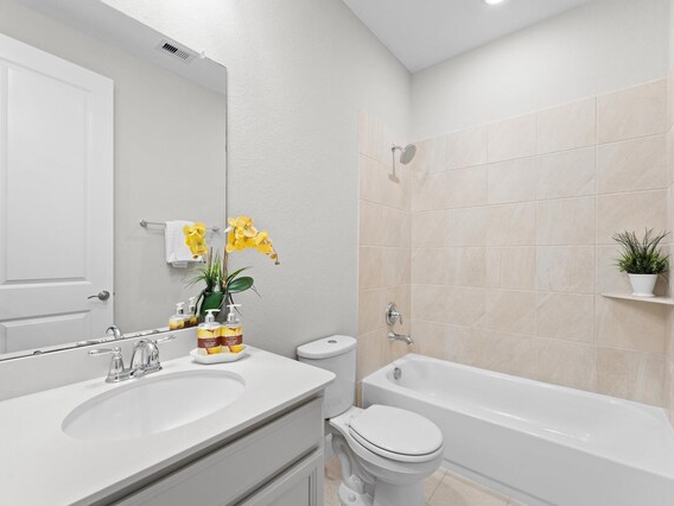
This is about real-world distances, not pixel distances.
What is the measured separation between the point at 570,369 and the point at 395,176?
1.64m

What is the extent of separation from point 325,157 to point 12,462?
1.62m

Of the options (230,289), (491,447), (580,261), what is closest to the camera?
(230,289)

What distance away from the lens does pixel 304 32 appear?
1.67m

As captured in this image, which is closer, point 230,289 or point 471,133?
point 230,289

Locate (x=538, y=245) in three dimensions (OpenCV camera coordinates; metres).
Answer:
(1.26, -0.05, 2.07)

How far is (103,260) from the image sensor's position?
0.99 m

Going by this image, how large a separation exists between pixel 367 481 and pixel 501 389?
44.6 inches

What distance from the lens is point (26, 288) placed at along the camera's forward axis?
0.85 m

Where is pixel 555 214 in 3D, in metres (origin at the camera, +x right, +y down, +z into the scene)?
(1.33, -0.24, 2.01)

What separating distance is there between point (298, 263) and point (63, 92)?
106 centimetres

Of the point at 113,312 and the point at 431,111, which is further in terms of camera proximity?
the point at 431,111

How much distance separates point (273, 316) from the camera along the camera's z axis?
1502 millimetres

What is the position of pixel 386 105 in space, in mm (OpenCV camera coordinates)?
(349, -1056, 2327)

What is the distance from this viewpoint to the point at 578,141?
195cm

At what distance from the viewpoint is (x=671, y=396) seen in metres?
1.59

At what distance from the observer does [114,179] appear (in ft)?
3.32

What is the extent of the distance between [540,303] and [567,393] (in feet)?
1.72

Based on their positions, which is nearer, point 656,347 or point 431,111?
point 656,347

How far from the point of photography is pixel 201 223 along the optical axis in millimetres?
1211

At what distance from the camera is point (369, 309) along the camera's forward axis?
2129mm

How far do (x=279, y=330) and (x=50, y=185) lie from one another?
1.00 meters

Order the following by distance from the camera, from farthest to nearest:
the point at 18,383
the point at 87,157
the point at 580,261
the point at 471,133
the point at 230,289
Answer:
the point at 471,133 → the point at 580,261 → the point at 230,289 → the point at 87,157 → the point at 18,383
